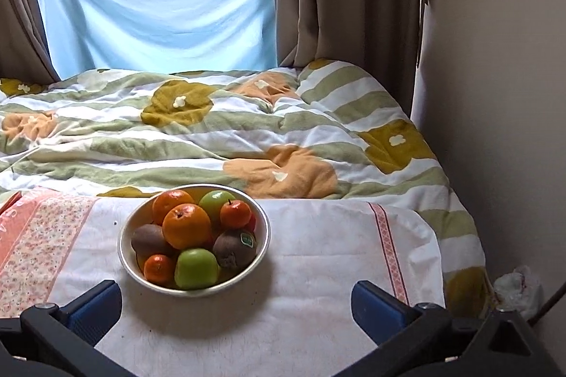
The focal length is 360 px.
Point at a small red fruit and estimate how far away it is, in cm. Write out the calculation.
Position in the image: (236, 214)
Endpoints: (219, 217), (252, 212)
Size in the image = sqrt((252 - 219)^2 + (217 - 212)^2) = 33 px
Real size ≈ 4.3 cm
Depth = focal length * real size / size in the image = 360 * 4.3 / 33 = 46.9 cm
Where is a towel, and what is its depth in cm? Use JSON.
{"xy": [301, 327], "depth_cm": 38.9}
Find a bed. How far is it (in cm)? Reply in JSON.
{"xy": [180, 134], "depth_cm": 106.3}
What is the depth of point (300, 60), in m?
1.355
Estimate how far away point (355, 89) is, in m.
1.136
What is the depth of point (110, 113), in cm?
118.7
